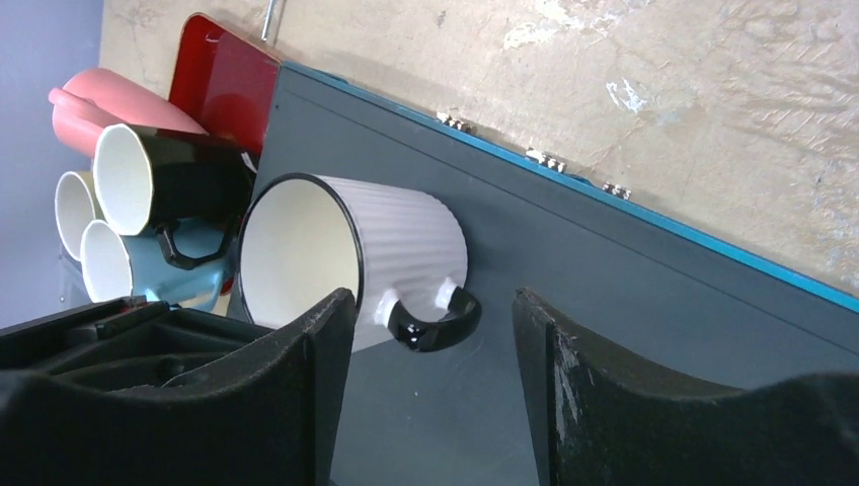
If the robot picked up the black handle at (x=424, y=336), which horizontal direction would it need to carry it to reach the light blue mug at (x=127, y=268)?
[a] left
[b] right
[a]
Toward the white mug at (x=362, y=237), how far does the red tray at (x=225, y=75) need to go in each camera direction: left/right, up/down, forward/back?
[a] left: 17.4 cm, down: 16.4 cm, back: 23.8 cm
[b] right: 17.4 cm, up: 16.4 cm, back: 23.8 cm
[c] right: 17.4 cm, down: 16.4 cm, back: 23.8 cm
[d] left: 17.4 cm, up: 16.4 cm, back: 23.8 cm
[c]
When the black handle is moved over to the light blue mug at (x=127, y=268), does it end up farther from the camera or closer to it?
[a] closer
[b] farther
[b]
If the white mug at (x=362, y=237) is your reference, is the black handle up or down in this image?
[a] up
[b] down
[b]
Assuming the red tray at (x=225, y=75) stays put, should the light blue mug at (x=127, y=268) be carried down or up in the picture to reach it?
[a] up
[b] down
[a]
